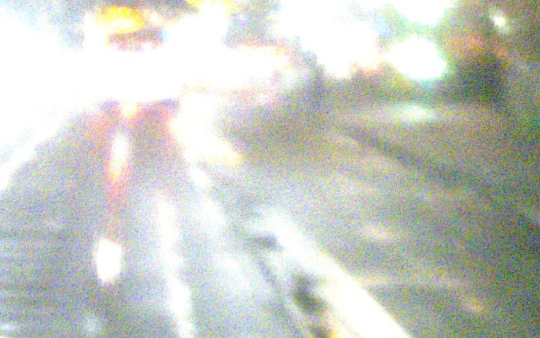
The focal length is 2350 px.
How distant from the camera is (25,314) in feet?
47.1

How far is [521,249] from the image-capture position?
792 inches

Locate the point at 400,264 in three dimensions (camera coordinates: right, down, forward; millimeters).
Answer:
(1005, 733, 18228)

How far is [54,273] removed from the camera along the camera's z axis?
1668 cm

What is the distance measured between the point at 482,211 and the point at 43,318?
12012 millimetres

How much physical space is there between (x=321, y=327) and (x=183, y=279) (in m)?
3.29

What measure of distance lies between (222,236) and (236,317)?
5.83m

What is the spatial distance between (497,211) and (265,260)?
777 centimetres

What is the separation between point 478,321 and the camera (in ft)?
47.1

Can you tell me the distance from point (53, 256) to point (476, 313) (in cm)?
470

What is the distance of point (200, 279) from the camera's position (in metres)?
16.3

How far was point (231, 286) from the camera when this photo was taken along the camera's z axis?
1600 centimetres

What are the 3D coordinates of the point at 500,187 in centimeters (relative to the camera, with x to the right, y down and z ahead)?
(256, 20, 2631)

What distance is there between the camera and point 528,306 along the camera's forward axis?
1518 centimetres

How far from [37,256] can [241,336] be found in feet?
16.5

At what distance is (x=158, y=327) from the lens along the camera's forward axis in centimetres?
1348

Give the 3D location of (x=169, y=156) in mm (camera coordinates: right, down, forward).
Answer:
(-2281, -270, 53356)

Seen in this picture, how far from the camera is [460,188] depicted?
28.4m
